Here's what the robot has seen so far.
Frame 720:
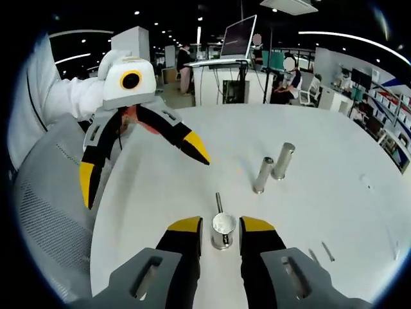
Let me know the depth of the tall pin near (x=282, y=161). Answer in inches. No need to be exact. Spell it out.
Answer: Eight inches
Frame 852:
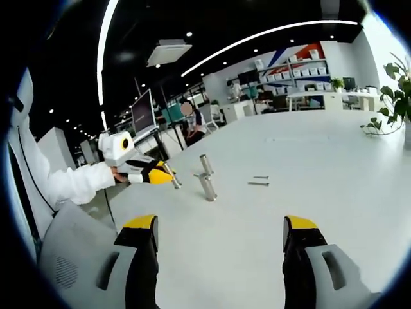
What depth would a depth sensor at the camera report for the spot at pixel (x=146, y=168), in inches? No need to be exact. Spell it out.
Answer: Eleven inches
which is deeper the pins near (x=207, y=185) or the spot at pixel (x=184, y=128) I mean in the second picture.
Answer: The spot at pixel (x=184, y=128)
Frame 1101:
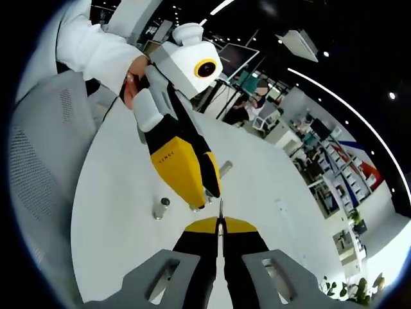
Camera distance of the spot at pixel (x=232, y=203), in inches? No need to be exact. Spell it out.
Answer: Thirteen inches
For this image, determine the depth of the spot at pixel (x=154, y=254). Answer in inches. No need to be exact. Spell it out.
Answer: Six inches
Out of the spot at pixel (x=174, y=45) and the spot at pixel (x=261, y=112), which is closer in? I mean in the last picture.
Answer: The spot at pixel (x=174, y=45)
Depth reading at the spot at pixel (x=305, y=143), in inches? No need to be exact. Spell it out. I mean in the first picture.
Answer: Twelve inches
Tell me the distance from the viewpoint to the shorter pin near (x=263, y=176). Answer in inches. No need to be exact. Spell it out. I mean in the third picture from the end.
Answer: Seven inches
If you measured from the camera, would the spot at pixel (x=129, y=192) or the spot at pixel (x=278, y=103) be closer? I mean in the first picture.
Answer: The spot at pixel (x=129, y=192)
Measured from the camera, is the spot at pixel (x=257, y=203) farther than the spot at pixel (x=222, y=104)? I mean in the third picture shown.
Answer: No
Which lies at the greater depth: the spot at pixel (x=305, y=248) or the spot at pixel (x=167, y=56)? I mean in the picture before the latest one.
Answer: The spot at pixel (x=167, y=56)
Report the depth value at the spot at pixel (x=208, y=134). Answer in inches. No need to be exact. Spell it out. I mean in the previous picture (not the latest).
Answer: One hundred one inches
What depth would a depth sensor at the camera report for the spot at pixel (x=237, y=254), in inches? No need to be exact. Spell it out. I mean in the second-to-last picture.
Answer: Six inches
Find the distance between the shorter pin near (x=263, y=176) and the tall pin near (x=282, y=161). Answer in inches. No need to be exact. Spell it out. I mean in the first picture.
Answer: Two inches
